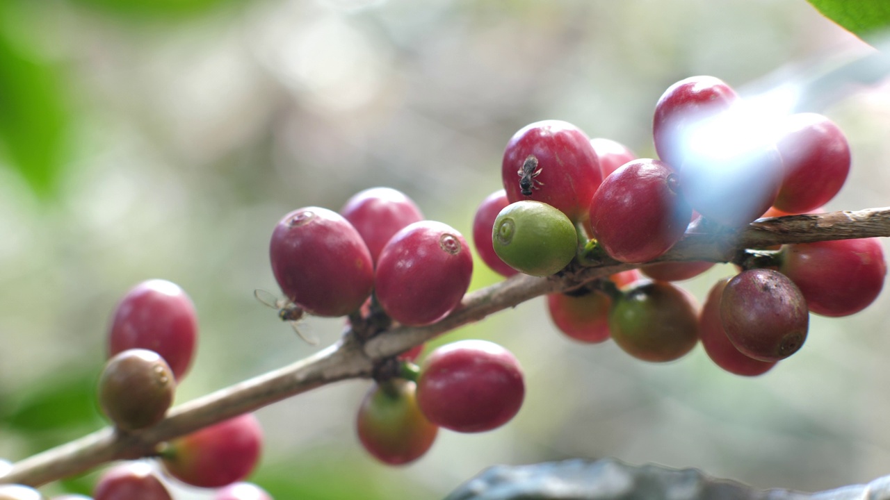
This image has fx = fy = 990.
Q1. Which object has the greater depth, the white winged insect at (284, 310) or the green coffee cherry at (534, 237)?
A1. the white winged insect

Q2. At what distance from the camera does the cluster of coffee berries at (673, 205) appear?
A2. 11.7 cm

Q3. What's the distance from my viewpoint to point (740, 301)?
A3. 11.8 cm

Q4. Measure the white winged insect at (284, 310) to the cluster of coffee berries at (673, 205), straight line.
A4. 5.7 cm

